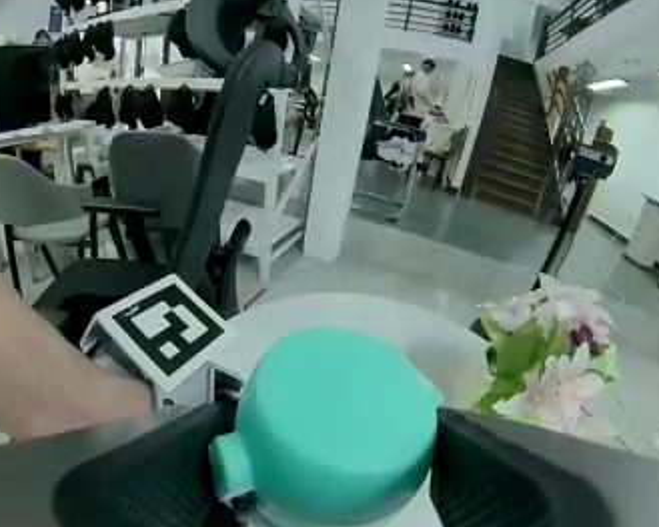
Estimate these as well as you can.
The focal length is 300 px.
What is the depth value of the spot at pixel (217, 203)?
The distance from the camera to the spot at pixel (217, 203) is 0.360 m.

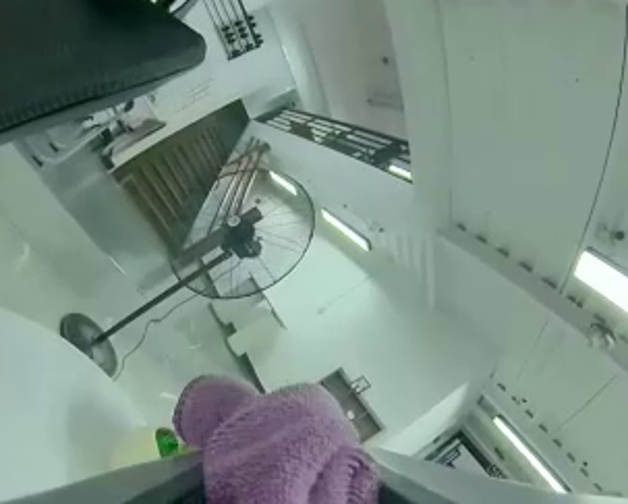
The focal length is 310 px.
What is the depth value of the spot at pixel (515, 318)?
The distance from the camera to the spot at pixel (515, 318) is 2.665 m.

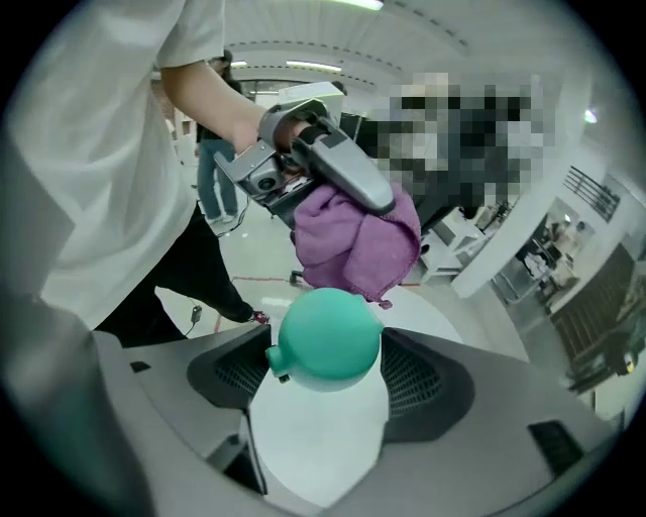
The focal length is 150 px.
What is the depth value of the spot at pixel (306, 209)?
The distance from the camera to the spot at pixel (306, 209) is 0.133 m.

